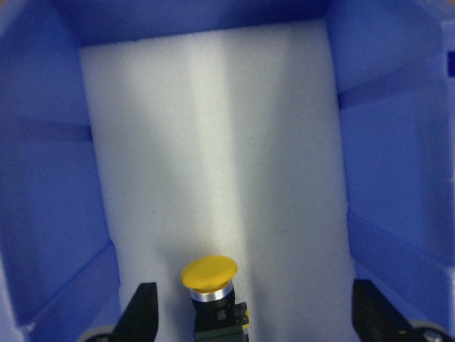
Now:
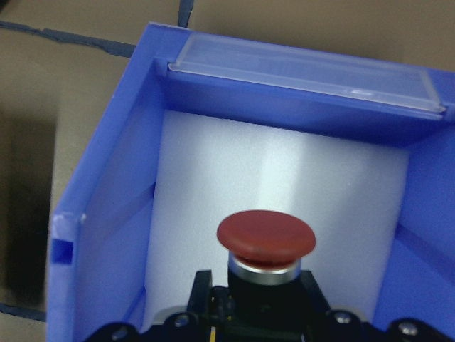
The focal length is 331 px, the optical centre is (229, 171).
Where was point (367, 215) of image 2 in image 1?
[307, 97]
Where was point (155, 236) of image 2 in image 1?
[106, 181]
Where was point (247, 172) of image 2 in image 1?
[178, 89]
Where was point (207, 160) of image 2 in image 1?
[135, 88]
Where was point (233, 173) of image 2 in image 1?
[165, 94]
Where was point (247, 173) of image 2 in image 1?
[179, 90]
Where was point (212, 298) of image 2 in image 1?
on the gripper
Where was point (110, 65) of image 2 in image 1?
hidden
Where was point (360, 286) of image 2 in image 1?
[324, 171]
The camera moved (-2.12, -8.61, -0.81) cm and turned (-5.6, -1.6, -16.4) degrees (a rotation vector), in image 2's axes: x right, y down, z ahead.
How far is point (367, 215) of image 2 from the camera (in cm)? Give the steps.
Match in image 1: (307, 97)
Lens distortion: small
Without the rotation = (307, 97) rotated by (5.6, 1.6, 16.4) degrees = (342, 89)
Parallax in y = 89 − 215 = -126 px
Pixels from centre = 89 − 171 = -82 px
Depth = (focal length × move down − pixels from centre × move ahead) ÷ parallax = (331 × (-8.61) − (-82) × (-0.81)) ÷ (-126) = (-2849.91 − 66.42) ÷ (-126) = -2916.33 ÷ (-126) = 23.1 cm
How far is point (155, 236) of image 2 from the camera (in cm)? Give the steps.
Match in image 1: (106, 181)
Lens distortion: small
Without the rotation = (106, 181) rotated by (5.6, 1.6, 16.4) degrees = (122, 115)
Parallax in y = 115 − 236 = -121 px
Pixels from centre = 115 − 171 = -56 px
Depth = (focal length × move down − pixels from centre × move ahead) ÷ parallax = (331 × (-8.61) − (-56) × (-0.81)) ÷ (-121) = (-2849.91 − 45.36) ÷ (-121) = -2895.27 ÷ (-121) = 23.9 cm
